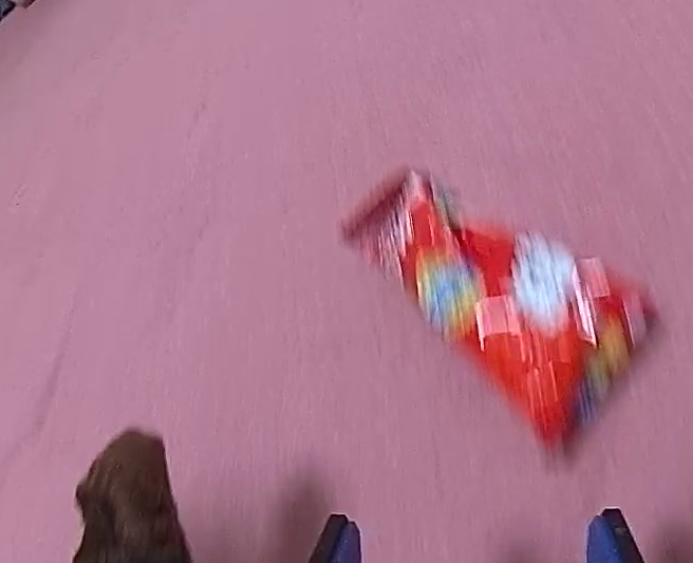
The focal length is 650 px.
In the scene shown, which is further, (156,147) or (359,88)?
(156,147)

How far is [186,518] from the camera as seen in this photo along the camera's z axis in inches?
9.46

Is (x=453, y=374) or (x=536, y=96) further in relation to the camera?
(x=536, y=96)

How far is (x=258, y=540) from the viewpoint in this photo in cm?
21.5

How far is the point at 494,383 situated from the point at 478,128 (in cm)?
10.9

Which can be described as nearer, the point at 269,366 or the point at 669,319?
the point at 669,319

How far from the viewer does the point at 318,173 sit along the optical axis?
0.920 ft

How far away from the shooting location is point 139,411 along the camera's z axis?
287 millimetres

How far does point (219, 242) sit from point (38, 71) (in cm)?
62.9

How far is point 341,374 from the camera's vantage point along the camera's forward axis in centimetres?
22.3

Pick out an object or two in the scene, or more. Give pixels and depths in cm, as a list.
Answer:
- red wrapper [519, 302]: 17.5 cm

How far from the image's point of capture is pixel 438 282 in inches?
7.46

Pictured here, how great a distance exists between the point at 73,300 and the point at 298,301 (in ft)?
0.644

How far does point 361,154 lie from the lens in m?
0.269

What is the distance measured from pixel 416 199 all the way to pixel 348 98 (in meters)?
0.108

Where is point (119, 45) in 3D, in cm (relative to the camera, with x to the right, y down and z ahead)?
(-21.9, -22.3, 56.1)

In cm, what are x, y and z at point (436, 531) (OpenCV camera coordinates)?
(2.5, 7.2, 17.7)

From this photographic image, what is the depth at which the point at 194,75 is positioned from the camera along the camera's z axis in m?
0.412
